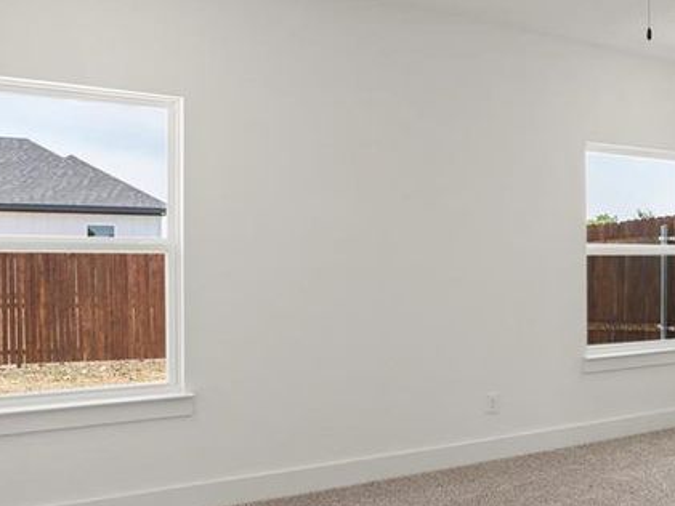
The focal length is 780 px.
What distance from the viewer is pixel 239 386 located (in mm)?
3953

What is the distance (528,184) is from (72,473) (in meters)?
2.86

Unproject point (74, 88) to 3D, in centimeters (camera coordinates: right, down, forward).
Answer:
(-112, -72, 375)

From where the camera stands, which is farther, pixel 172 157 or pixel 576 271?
pixel 576 271

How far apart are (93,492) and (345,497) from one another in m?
1.14

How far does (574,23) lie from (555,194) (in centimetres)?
104

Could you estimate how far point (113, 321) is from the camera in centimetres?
390

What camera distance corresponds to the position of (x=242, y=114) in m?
3.98

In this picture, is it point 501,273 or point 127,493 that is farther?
point 501,273

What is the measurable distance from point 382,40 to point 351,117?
1.54 ft

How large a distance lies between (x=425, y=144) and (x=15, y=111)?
1.97m

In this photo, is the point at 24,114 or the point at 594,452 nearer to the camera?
the point at 24,114

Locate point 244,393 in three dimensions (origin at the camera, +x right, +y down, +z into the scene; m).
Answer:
(-0.43, 0.69, 3.96)

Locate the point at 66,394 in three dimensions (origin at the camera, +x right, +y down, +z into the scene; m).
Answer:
(-1.18, 0.64, 3.78)

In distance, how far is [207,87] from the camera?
3.92 m

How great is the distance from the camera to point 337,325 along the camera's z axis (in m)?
4.15

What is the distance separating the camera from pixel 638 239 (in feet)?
17.1

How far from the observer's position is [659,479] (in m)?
3.92

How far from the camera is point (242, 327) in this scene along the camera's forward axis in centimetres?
397

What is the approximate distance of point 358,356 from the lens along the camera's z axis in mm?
4190

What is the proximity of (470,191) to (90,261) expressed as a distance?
203cm
